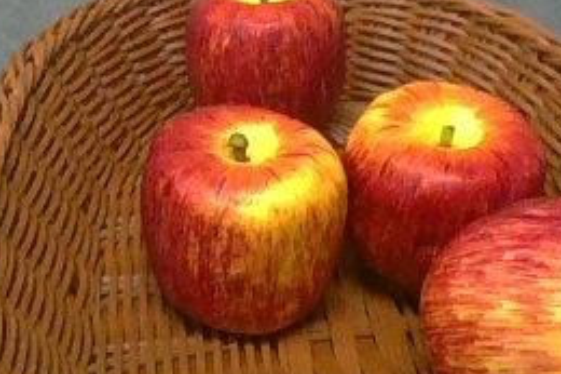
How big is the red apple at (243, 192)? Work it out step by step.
True span ≈ 7.6 cm
Opposite edges: (227, 329), (254, 106)
Span in the image = √((254 − 227)² + (329 − 106)²) = 225 px
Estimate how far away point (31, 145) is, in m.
0.31
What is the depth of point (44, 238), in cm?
29.2
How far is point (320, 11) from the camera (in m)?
0.35
